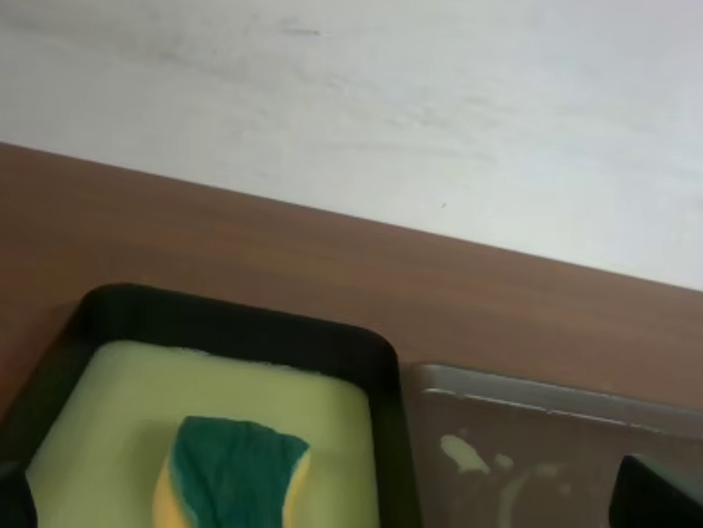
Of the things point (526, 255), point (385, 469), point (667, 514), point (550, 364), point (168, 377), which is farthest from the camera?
point (526, 255)

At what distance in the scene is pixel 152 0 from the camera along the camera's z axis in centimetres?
53.7

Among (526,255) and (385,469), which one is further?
(526,255)

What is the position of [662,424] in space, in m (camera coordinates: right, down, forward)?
(0.226, 0.116, 0.430)

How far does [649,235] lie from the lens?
661mm

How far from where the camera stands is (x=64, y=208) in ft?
1.668

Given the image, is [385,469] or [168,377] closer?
[385,469]

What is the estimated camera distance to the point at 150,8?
54.0 cm

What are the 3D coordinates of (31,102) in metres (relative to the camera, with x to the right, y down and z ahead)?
(-0.322, -0.163, 0.580)

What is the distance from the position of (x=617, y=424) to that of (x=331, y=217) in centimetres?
33.9

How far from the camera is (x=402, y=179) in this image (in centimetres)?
62.5

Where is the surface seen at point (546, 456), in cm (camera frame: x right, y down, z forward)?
(12.3, 12.2, 37.2)

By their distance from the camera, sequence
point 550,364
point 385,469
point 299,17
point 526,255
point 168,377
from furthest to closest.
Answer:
point 526,255, point 299,17, point 550,364, point 168,377, point 385,469

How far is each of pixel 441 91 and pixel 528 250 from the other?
0.208 meters

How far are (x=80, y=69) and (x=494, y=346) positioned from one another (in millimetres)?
466

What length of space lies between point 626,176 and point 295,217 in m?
0.348

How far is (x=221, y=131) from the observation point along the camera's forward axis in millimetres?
597

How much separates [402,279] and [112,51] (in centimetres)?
35.1

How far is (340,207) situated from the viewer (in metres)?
0.640

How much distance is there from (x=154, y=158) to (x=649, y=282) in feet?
1.867

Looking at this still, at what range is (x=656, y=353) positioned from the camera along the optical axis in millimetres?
540

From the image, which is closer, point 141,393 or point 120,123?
point 141,393

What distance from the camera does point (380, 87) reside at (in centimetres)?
57.9
